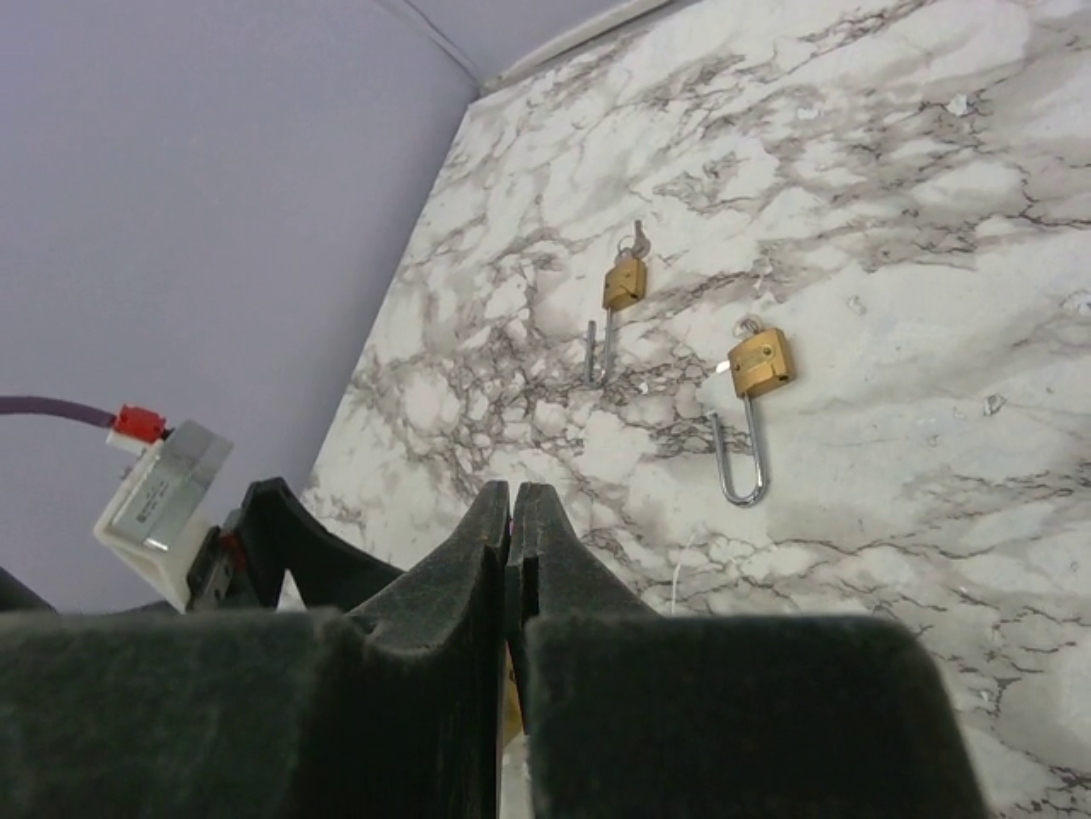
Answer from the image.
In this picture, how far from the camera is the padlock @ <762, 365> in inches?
12.7 in.

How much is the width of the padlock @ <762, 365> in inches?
1.1 in.

